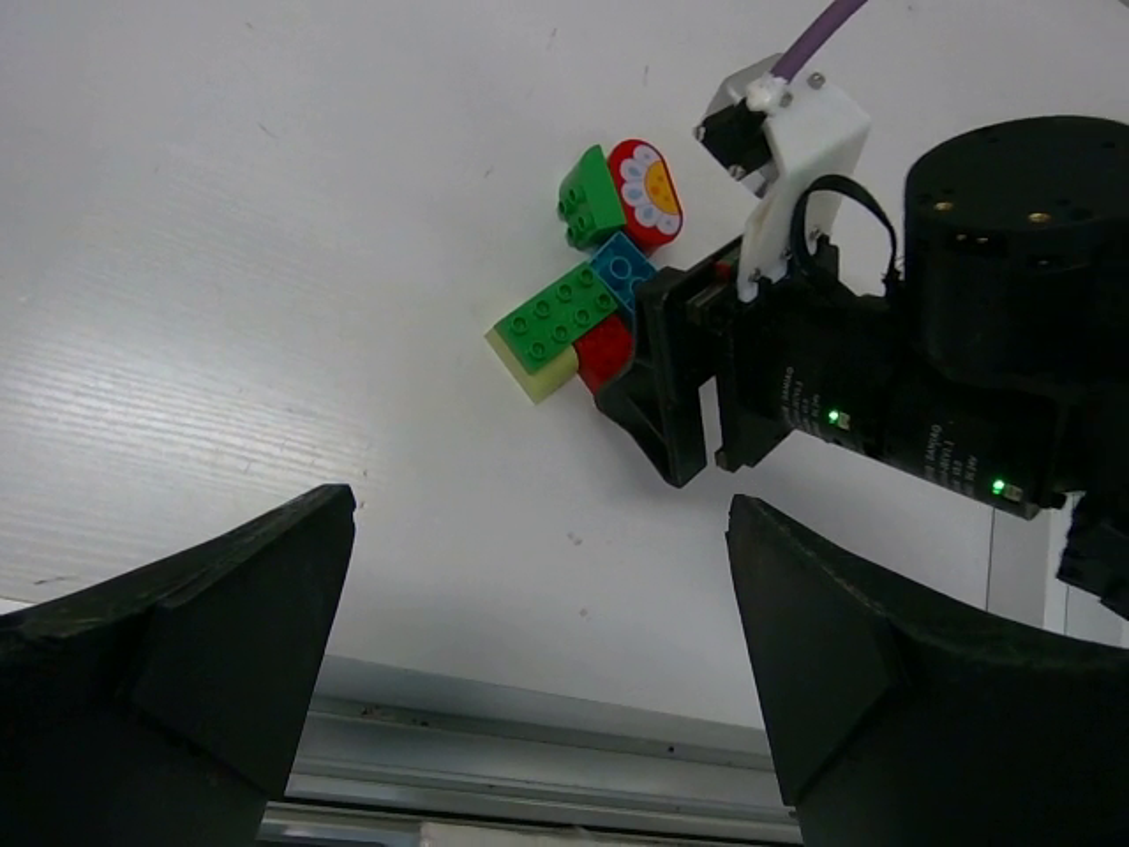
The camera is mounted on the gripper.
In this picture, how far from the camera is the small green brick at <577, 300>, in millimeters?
approximately 369 millimeters

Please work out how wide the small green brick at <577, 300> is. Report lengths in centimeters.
approximately 3.0 centimeters

